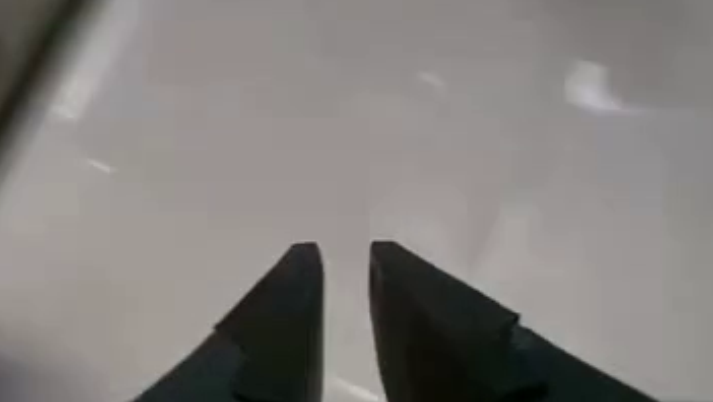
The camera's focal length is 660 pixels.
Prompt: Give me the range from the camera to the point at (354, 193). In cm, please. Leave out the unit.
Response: 39.0

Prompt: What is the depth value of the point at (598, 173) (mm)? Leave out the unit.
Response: 357

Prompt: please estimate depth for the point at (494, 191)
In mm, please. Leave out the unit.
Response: 368

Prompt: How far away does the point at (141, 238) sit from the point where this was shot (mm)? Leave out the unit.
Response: 418

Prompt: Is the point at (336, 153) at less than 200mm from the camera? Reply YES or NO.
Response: NO.

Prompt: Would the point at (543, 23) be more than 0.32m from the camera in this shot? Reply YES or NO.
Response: YES.

